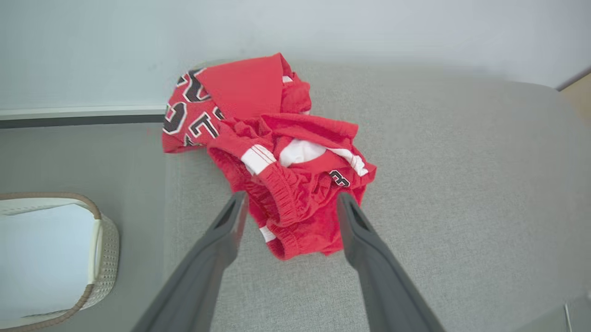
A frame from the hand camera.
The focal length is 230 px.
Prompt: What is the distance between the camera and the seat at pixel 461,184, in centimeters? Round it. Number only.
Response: 33

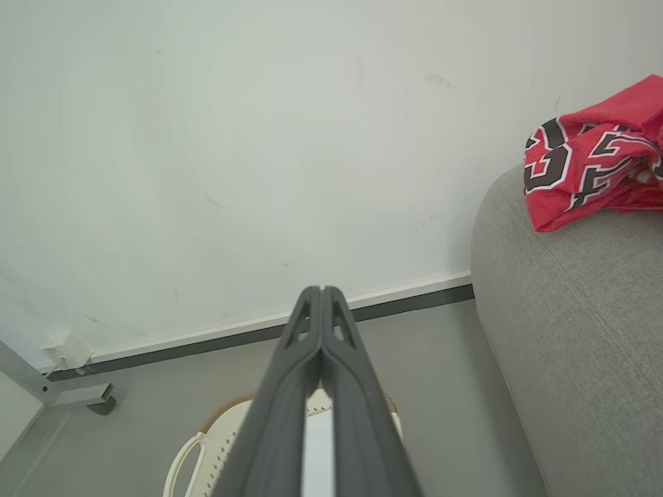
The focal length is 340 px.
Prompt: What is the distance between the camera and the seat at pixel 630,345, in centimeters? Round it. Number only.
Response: 21

